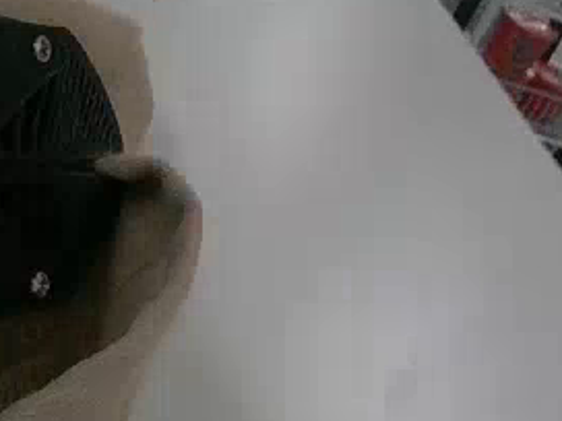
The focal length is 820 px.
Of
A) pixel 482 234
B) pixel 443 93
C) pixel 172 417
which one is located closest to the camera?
pixel 172 417

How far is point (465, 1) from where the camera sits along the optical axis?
235.0 centimetres

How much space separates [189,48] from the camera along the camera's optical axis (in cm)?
50.4

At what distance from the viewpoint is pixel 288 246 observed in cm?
38.8

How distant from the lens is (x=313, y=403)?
317 millimetres

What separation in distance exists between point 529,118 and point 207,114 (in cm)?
147.7

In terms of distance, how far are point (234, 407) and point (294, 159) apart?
0.587 ft

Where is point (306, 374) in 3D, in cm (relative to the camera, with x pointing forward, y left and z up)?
(32.8, -1.1, -6.5)

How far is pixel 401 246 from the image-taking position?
0.422 meters

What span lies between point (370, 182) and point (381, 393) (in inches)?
6.07

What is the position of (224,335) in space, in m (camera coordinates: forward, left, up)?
(0.330, 0.021, -0.049)

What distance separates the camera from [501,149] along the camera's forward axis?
21.92 inches

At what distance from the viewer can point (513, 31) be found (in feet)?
5.367

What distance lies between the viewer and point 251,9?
58.3cm

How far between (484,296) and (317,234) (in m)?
0.093

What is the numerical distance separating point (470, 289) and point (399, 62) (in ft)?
0.814

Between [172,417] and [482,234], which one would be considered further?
[482,234]

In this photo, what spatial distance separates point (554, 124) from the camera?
1.848 meters

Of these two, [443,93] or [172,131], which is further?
[443,93]

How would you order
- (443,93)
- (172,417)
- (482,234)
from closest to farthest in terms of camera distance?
(172,417) < (482,234) < (443,93)

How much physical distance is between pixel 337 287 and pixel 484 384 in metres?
0.079

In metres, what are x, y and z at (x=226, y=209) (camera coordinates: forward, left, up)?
(0.393, 0.025, 0.001)
